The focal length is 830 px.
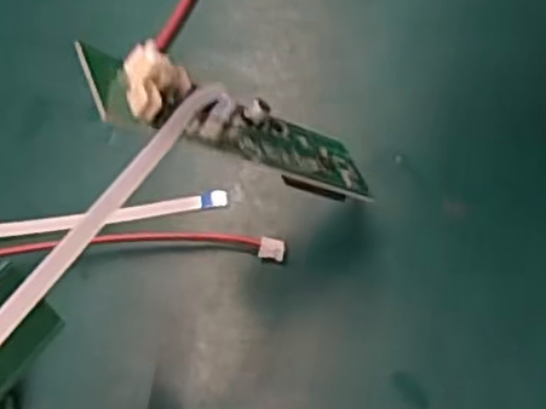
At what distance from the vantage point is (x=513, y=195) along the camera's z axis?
0.810ft

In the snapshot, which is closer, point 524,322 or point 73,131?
point 524,322

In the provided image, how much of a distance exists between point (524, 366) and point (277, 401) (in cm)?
6.9

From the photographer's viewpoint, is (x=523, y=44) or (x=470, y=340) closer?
(x=470, y=340)

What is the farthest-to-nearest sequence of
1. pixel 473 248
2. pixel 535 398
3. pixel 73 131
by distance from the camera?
pixel 73 131 → pixel 473 248 → pixel 535 398

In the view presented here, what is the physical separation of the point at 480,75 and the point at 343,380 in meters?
0.10

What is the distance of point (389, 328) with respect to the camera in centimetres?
23.5

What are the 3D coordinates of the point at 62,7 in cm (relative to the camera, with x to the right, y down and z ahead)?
(-6.8, -6.4, 28.2)

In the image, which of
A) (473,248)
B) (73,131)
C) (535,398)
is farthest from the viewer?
(73,131)

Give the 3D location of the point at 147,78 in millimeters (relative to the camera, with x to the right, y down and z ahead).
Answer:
(-25, -26, 175)

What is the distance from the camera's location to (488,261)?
24.0cm

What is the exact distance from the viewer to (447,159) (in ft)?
0.83

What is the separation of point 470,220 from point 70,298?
120mm

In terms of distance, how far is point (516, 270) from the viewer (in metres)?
0.24

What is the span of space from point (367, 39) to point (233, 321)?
10.0 centimetres

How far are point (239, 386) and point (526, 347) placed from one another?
0.266ft

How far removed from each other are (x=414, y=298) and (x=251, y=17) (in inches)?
4.18

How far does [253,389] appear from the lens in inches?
9.10

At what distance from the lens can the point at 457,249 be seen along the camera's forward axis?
24.3 centimetres

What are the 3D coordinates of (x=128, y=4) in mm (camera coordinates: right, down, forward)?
(-46, -64, 277)

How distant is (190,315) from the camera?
24.2 centimetres

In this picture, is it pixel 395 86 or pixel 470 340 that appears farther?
pixel 395 86

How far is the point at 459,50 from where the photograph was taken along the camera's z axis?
0.868 feet
